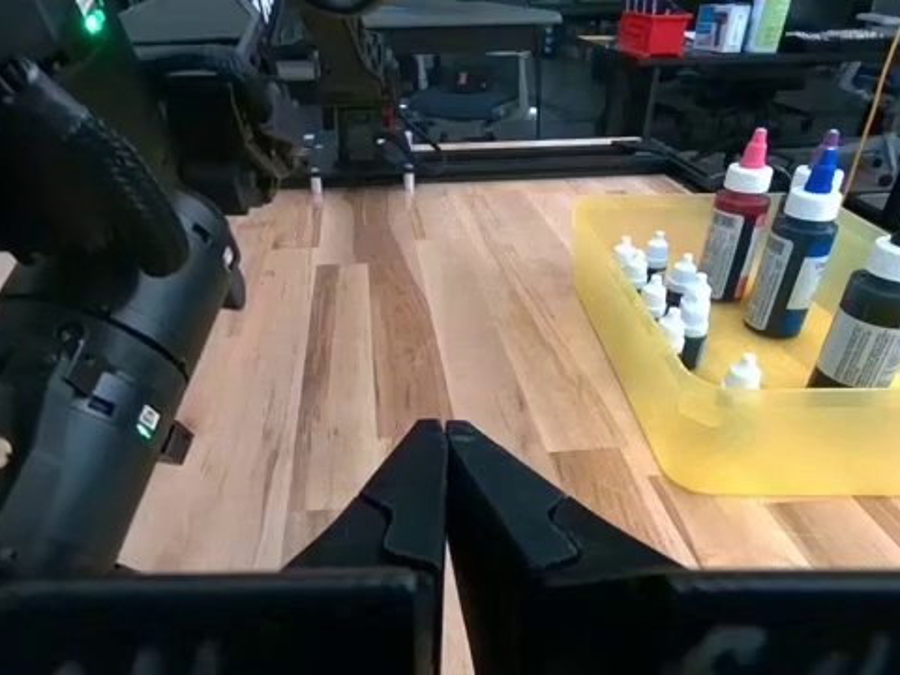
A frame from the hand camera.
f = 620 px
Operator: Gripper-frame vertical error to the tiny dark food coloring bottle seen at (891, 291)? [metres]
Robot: 0.028 metres down
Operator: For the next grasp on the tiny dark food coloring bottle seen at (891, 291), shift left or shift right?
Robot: Right
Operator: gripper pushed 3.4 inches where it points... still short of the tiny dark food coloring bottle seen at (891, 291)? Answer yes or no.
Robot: Yes
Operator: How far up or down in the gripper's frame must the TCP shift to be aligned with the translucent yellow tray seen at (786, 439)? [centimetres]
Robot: 8.0 centimetres down
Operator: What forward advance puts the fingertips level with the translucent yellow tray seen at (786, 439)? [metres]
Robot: About 0.141 metres
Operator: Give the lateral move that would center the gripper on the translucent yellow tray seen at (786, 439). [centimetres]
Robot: 16.5 centimetres right
